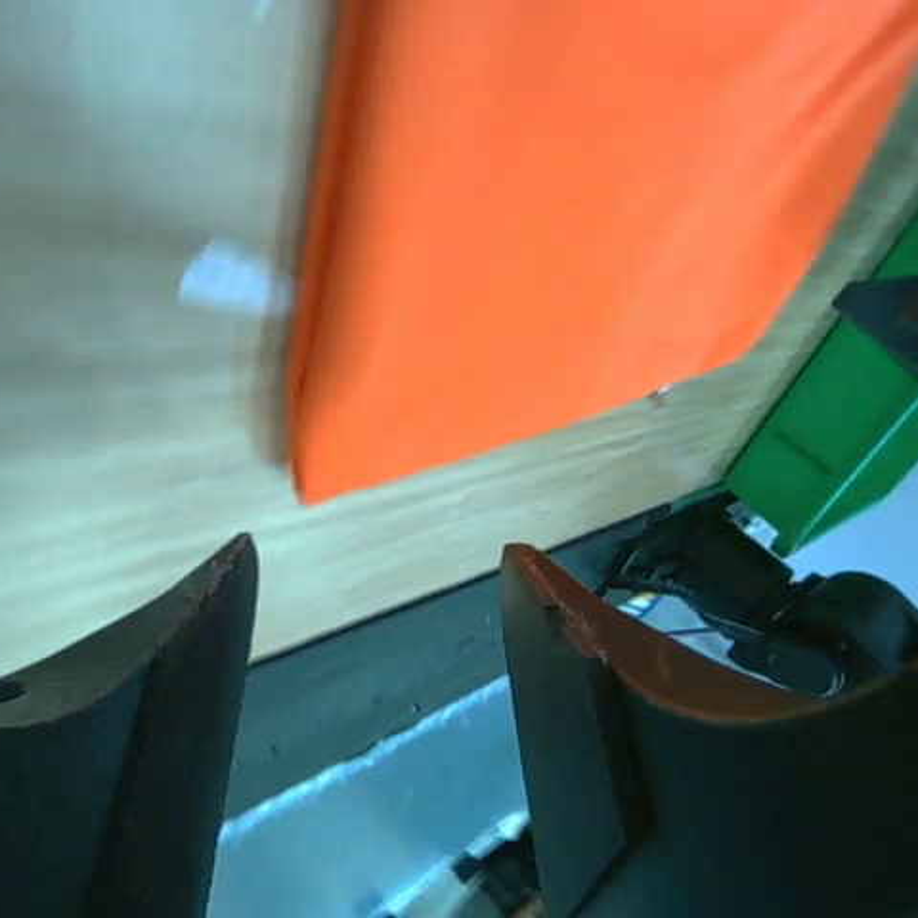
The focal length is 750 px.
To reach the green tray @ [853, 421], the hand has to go right.
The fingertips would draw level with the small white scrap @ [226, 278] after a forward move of 0.046 m.
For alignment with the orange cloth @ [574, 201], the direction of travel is right.
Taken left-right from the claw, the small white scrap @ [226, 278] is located 0.032 m left.
